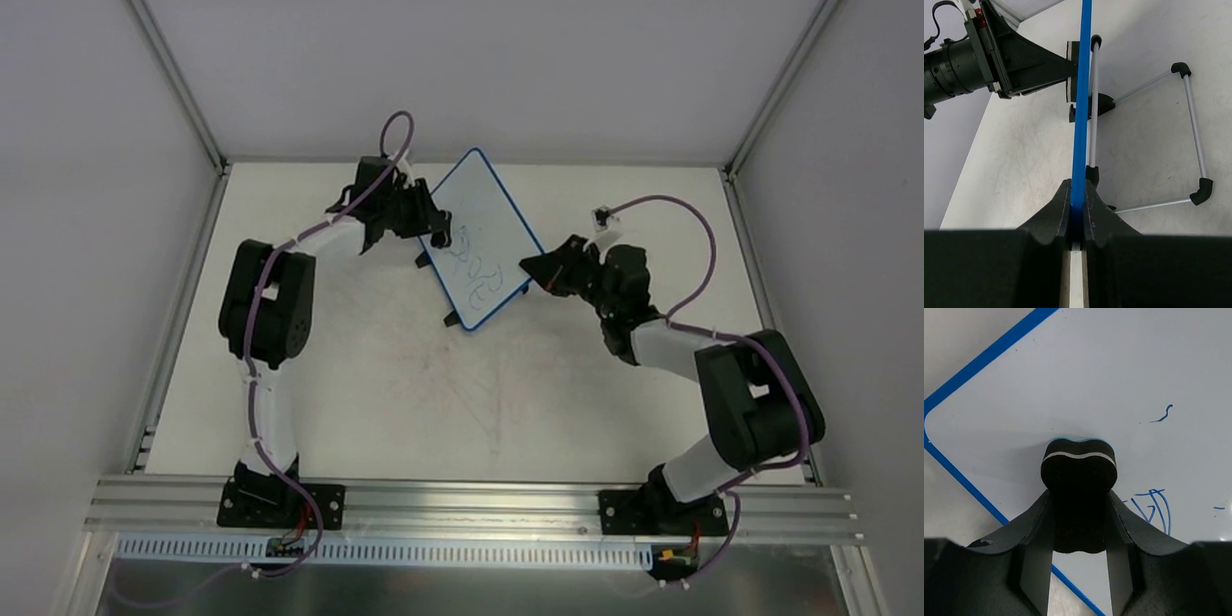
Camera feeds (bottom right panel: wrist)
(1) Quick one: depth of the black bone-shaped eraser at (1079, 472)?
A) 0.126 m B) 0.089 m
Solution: A
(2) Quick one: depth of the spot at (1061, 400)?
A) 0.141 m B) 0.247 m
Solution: A
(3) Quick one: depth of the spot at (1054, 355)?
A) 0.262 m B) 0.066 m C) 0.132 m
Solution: C
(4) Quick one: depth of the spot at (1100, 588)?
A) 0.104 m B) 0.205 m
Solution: B
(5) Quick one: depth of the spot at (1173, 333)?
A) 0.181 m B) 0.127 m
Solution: B
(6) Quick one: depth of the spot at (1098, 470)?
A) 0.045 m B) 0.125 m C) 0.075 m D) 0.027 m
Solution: B
